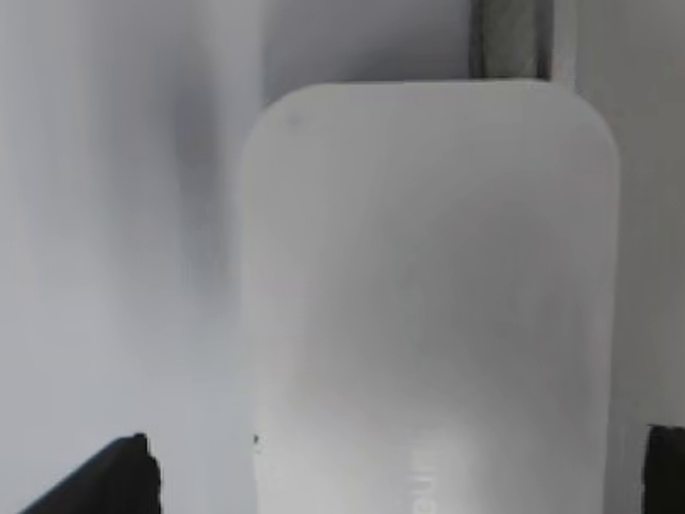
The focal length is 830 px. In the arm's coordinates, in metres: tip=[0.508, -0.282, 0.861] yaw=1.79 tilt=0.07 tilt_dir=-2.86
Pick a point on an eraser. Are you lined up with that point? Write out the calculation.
Eraser: pixel (430, 398)
Spot straight below the gripper: (398, 413)
Offset right in the image ≈ 0.005 m
Offset up in the image ≈ 0.003 m
Image right, in the arm's axes = (cos(yaw), sin(yaw)) = (cos(1.79), sin(1.79)) = (-0.217, 0.976)
Image up, in the arm's axes = (-sin(yaw), cos(yaw)) = (-0.976, -0.217)
Move = offset right × image right + offset up × image up = 0.005 × (-0.217, 0.976) + 0.003 × (-0.976, -0.217) = (-0.004, 0.004) m
Target = tip + move = (0.508, -0.282) + (-0.004, 0.004) = (0.504, -0.278) m
Length of the move = √((-0.004)² + 0.004²) = 0.006 m
Lined up (within 0.02 m)? 0.006 < 0.02, so yes
